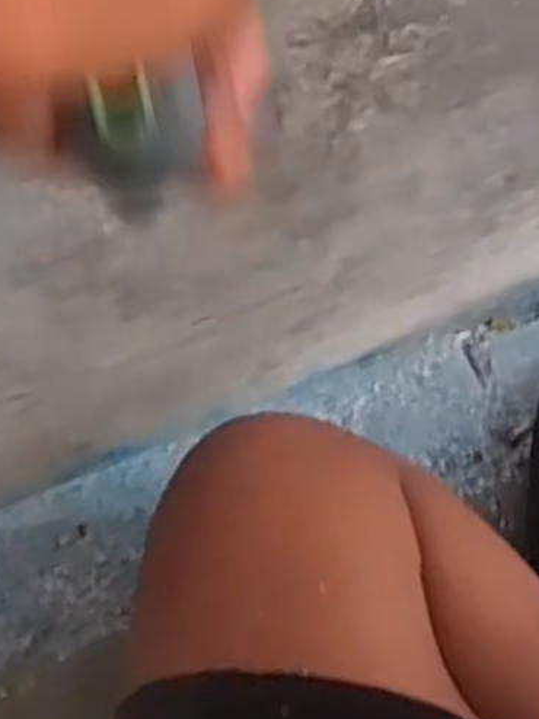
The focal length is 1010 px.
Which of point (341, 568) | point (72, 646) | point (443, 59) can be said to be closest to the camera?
point (443, 59)

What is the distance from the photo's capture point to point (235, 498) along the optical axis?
2.197 ft

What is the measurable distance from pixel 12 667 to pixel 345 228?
0.415 m

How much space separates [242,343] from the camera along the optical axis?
769 mm

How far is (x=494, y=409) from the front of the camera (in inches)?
34.01

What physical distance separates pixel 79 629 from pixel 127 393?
18.5 centimetres

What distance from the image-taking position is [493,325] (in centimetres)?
91.0

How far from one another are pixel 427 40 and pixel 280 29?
0.094m

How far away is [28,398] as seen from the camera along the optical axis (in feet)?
2.403

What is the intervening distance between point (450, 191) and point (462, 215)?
0.134 feet

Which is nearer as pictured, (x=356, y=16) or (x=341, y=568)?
(x=356, y=16)

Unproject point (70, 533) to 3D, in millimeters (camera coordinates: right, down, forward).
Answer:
(-157, 135, 843)

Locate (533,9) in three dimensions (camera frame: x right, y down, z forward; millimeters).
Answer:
(148, -196, 543)

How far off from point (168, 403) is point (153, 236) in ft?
0.757

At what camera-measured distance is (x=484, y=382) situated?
0.873 meters

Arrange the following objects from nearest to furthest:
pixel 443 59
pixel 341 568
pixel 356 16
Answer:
pixel 356 16 → pixel 443 59 → pixel 341 568

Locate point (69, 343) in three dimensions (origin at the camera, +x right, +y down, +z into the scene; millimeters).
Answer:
(-134, -12, 696)

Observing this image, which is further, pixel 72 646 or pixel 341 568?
pixel 72 646

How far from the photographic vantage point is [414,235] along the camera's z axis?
0.729 metres

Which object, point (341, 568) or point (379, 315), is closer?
point (341, 568)

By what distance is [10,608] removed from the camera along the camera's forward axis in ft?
2.691

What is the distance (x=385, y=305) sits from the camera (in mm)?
815

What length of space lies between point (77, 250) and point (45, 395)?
17.4cm
